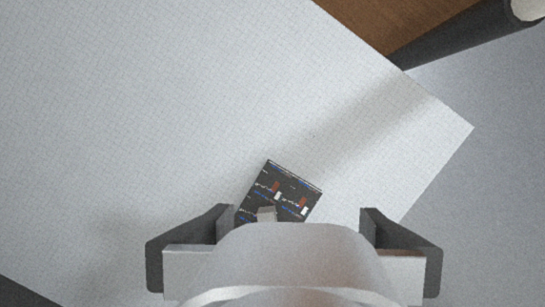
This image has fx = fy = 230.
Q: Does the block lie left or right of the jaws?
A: left
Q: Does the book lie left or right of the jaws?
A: left
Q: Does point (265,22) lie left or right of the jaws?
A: left
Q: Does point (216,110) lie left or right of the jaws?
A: left
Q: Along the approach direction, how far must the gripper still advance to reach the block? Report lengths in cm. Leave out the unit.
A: 25.8
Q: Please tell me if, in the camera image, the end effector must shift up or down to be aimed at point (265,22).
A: up
